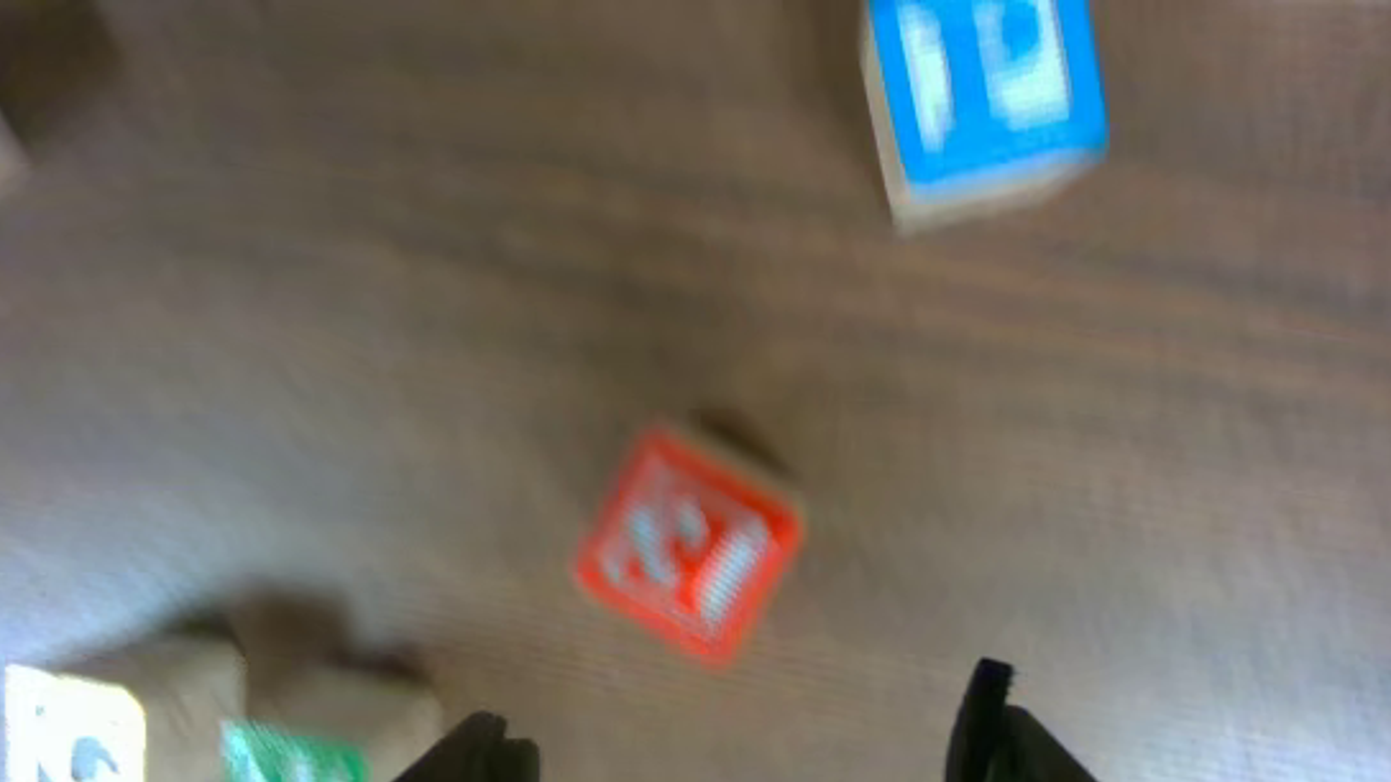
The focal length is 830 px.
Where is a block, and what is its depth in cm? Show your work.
Position in the image: (983, 65)
Edge pixels: (872, 119), (1099, 78)
Apparent size = √((1099 - 872)² + (119 - 78)²) = 231 px
Actual size ≈ 3.3 cm
Distance = focal length · actual size / apparent size = 830 · 3.3 / 231 = 11.9 cm
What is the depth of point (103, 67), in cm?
18.3
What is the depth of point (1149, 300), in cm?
15.3
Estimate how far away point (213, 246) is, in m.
0.183
